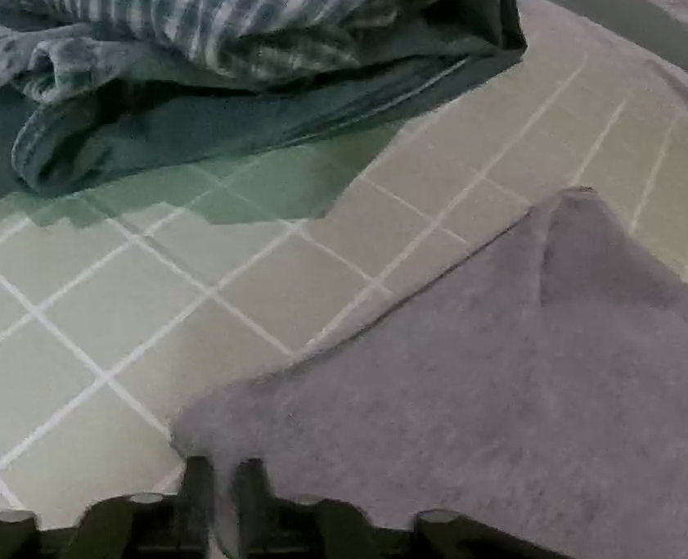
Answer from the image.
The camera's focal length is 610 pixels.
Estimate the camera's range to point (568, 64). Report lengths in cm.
It's about 37.2 cm away.
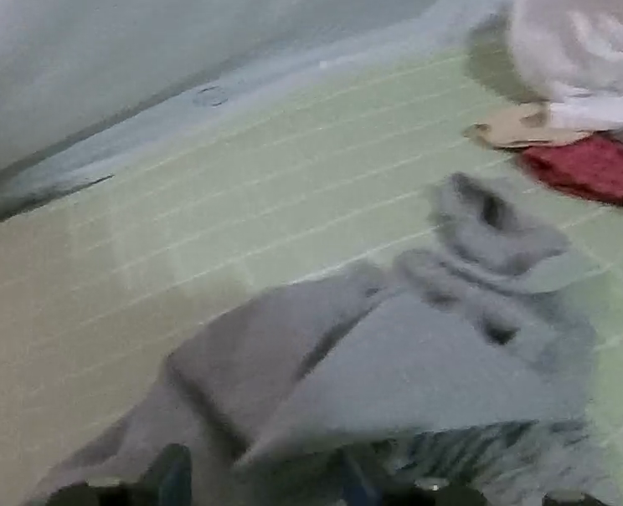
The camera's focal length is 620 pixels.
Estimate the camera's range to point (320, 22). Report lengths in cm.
It's about 59.1 cm away.
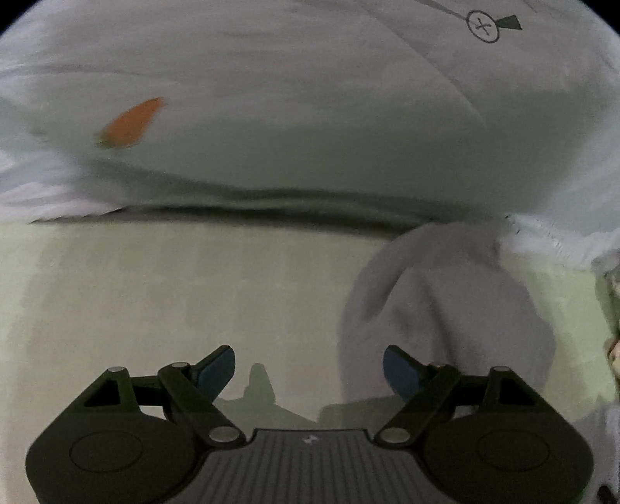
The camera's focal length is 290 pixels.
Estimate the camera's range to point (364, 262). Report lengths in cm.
It's about 24.6 cm away.
